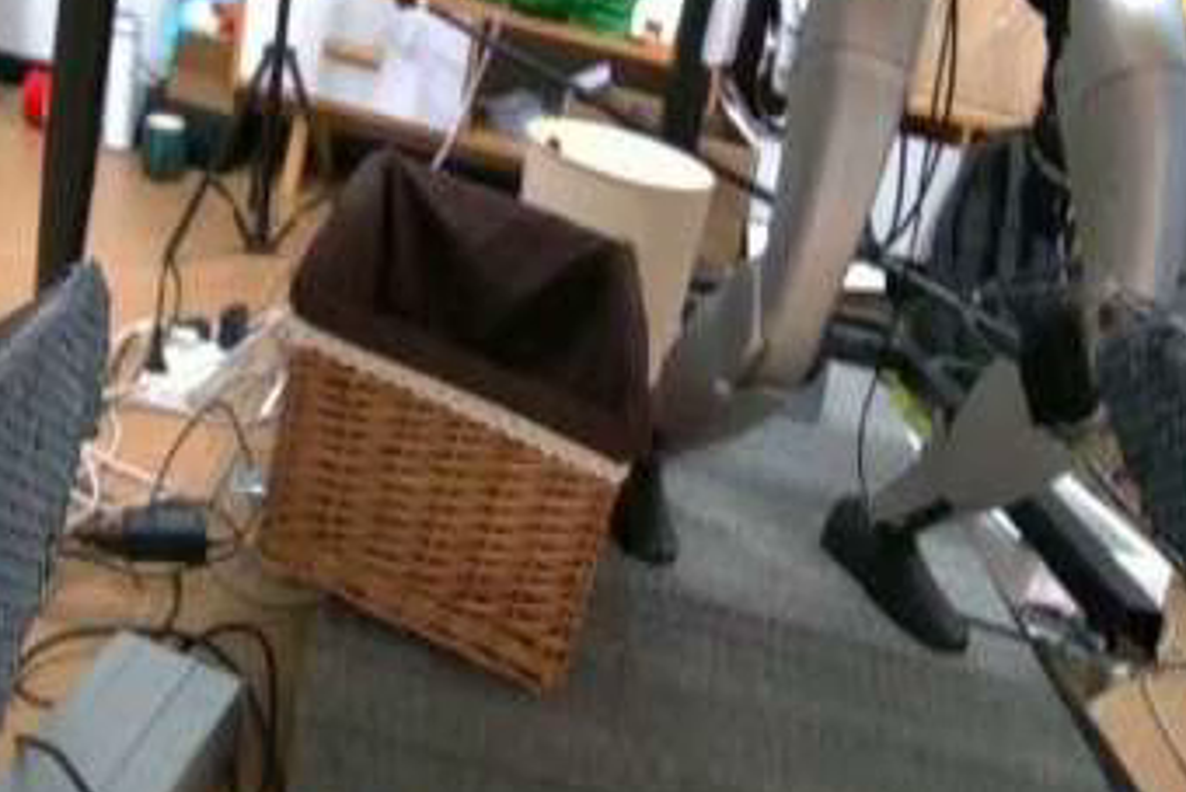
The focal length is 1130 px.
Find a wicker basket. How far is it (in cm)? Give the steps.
Pixel: (427, 507)
Edge pixels: (280, 444), (590, 580)
Apparent span = √((590 − 280)² + (580 − 444)²) = 339 px
Actual span ≈ 28.5 cm
Depth = focal length × actual span ÷ apparent span = 1130 × 28.5 ÷ 339 = 95.0 cm
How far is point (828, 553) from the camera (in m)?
1.341
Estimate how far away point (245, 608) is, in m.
1.210
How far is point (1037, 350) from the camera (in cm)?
108.6
